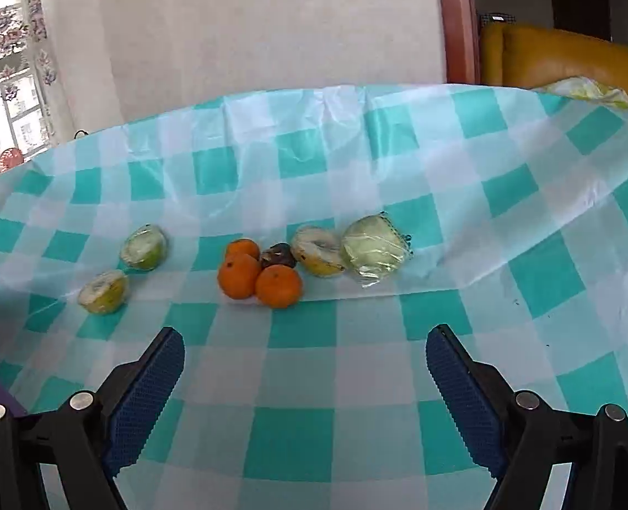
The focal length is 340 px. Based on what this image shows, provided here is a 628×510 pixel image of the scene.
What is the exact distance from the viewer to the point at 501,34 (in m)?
0.955

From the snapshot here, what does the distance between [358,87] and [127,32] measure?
0.774 metres

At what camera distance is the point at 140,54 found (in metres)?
0.750

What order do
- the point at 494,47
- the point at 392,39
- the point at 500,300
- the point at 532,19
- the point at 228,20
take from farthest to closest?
the point at 532,19
the point at 494,47
the point at 228,20
the point at 392,39
the point at 500,300

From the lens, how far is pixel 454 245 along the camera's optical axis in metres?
0.322

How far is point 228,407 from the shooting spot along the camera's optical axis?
8.99 inches

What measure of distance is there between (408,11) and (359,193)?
0.490m

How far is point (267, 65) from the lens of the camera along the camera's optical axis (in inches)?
30.28

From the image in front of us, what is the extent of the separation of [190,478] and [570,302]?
306 mm

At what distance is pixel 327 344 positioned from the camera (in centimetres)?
26.9

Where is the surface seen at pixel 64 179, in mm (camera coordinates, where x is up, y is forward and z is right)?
(116, 427, -396)

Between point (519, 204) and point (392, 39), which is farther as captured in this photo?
point (392, 39)

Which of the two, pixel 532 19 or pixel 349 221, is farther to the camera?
pixel 532 19

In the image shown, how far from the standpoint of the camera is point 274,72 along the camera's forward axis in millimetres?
774

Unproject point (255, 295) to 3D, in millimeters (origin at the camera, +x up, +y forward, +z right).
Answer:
(-40, 329, -57)

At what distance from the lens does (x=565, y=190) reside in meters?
0.230

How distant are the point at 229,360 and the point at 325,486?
5.18 inches

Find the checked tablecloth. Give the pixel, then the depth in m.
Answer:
[552, 260], 0.227 m
